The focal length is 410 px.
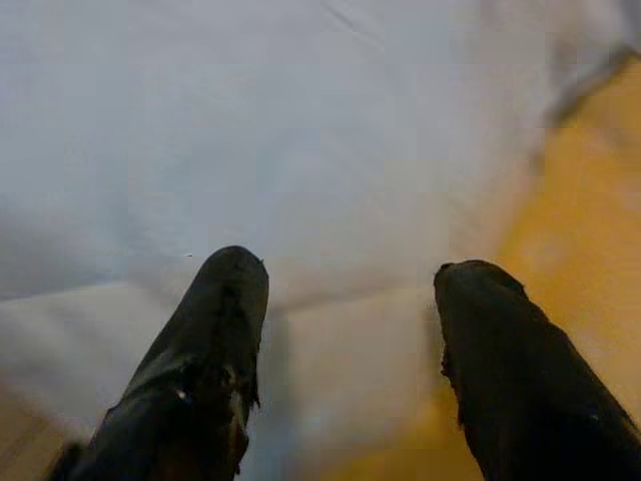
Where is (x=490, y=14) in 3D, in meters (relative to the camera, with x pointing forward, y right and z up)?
(0.182, 0.077, 0.101)

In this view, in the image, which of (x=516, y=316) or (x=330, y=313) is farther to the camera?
(x=330, y=313)

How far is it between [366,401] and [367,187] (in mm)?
68

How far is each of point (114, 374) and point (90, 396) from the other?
1.4 centimetres

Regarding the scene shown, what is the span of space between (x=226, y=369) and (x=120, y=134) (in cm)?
11.0

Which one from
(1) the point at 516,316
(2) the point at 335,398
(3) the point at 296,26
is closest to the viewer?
(1) the point at 516,316

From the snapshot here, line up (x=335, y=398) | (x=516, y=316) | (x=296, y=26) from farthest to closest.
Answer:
(x=296, y=26) > (x=335, y=398) > (x=516, y=316)

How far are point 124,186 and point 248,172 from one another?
43mm

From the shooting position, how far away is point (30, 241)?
0.465 ft

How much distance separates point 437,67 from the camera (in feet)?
0.534

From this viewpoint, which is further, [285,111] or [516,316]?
[285,111]

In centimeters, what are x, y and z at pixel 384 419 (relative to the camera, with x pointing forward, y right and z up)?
(12.3, 1.9, -5.5)

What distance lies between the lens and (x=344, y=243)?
0.128m

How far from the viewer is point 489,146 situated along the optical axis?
149 mm

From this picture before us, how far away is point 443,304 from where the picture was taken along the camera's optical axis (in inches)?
3.92

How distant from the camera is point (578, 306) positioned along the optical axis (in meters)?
0.127

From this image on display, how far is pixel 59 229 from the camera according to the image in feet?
0.457

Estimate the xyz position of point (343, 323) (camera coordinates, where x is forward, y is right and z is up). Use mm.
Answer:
(129, 7, -27)

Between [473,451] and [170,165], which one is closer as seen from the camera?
[473,451]

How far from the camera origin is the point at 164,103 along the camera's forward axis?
0.145 metres

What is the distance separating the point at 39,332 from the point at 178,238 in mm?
68

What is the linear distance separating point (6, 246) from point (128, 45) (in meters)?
0.087

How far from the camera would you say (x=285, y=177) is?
136 millimetres
